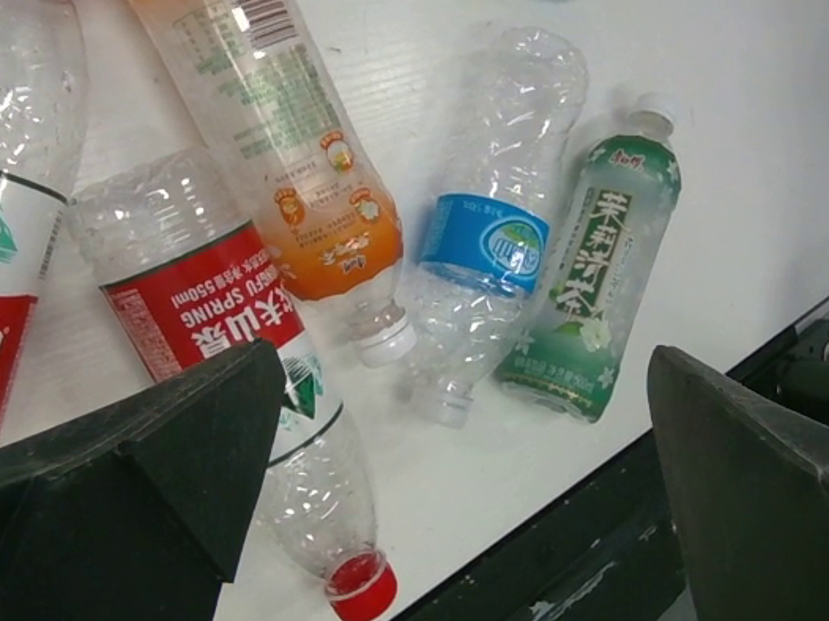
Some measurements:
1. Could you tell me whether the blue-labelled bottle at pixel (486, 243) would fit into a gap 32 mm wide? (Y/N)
N
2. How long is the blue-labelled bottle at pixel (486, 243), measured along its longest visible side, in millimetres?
219 mm
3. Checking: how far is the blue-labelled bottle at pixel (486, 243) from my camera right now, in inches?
13.9 in
